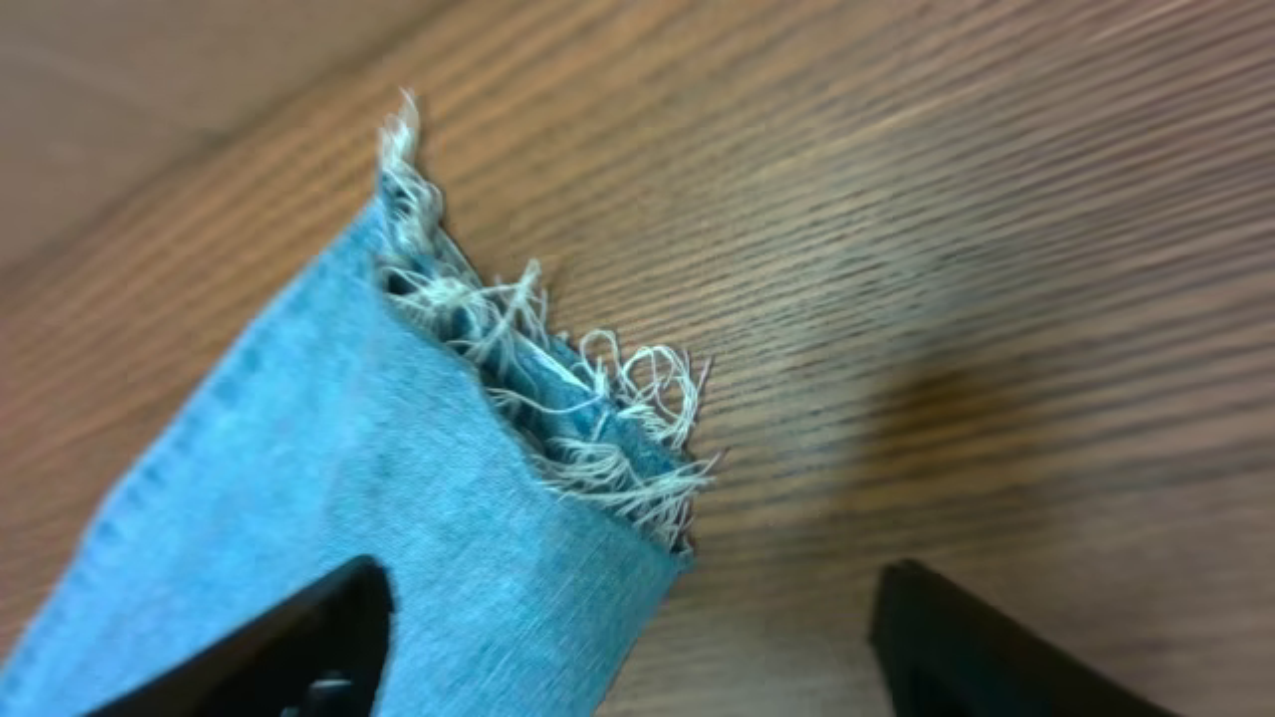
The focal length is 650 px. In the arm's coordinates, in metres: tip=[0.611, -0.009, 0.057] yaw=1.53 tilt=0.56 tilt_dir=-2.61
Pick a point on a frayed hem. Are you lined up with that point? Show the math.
Frayed hem: pixel (580, 427)
Going straight down, the gripper lands at: (720, 510)
Error right in the image ≈ -0.036 m
Error up in the image ≈ 0.020 m
Image right, in the arm's axes = (cos(yaw), sin(yaw)) = (cos(1.53), sin(1.53)) = (0.041, 0.999)
Image up, in the arm's axes = (-sin(yaw), cos(yaw)) = (-0.999, 0.041)
Move = error right × image right + error up × image up = -0.036 × (0.041, 0.999) + 0.020 × (-0.999, 0.041) = (-0.021, -0.035) m
Target = tip + move = (0.611, -0.009) + (-0.021, -0.035) = (0.590, -0.044) m
Distance to move = √((-0.021)² + (-0.035)²) = 0.041 m
Lined up (within 0.02 m)? 0.041 ≥ 0.02, so no
